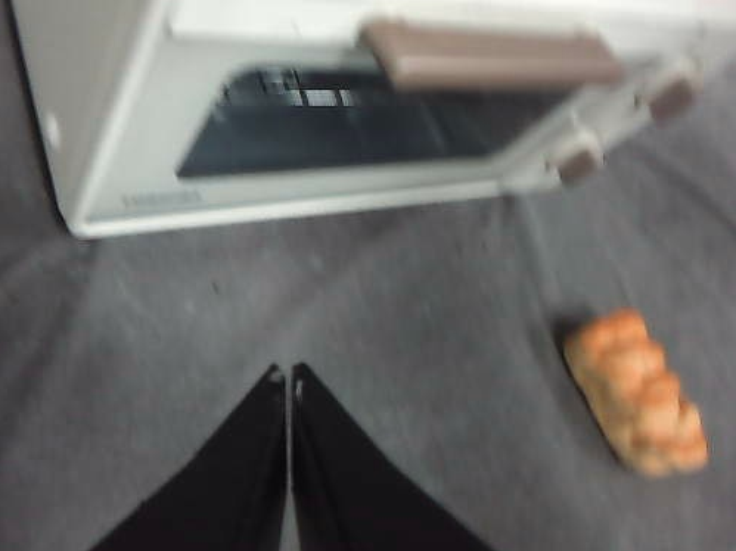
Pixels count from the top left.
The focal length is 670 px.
<question>If the gripper swept sideways toward the handle, which of its sides, right or left, would the gripper reach first, as seen from the camera?</question>
<answer>left</answer>
<question>Which direction, left or right, do you sweep the handle to get it closer to the gripper, as the camera sees it?</question>
<answer>left</answer>
